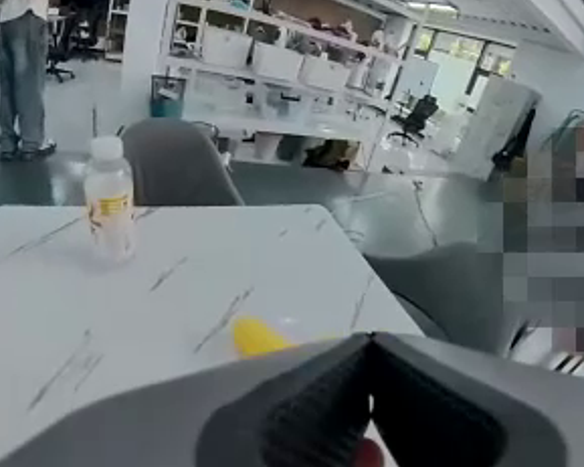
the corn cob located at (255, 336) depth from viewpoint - 38.6 cm.
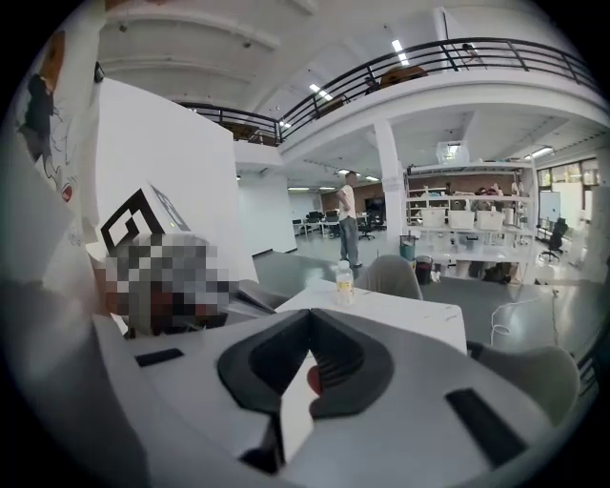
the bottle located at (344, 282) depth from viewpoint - 50.7 cm.
